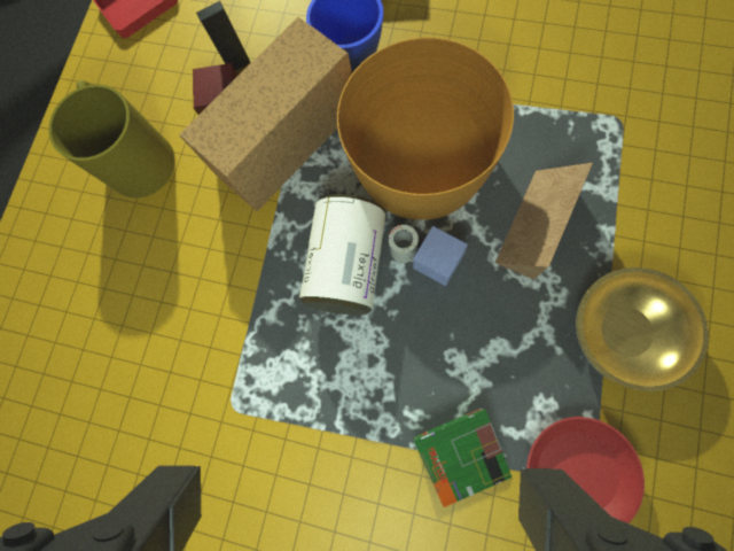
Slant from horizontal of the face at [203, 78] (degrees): 0
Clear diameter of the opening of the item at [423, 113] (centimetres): 16.5
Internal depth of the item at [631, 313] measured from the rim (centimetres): 3.3
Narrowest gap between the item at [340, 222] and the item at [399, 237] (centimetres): 0.7
